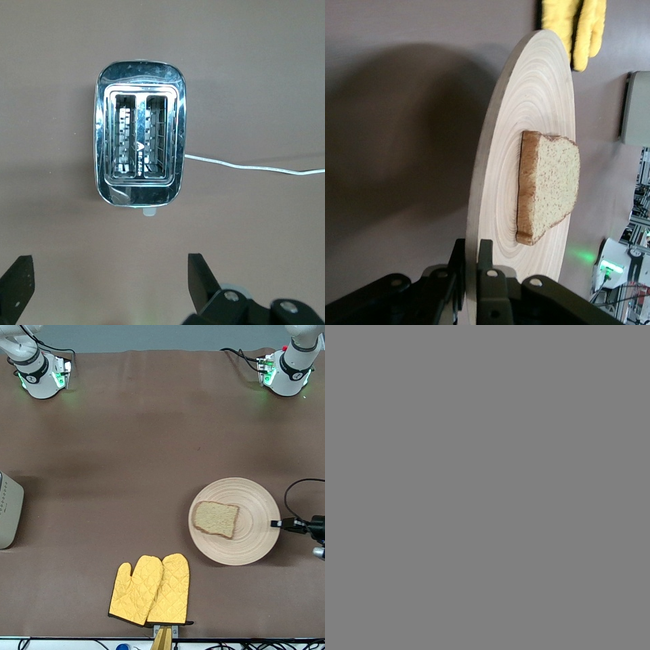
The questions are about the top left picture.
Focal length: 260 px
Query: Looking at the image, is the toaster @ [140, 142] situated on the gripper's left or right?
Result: Right.
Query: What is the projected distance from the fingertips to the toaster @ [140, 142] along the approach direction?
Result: 0.287 metres.
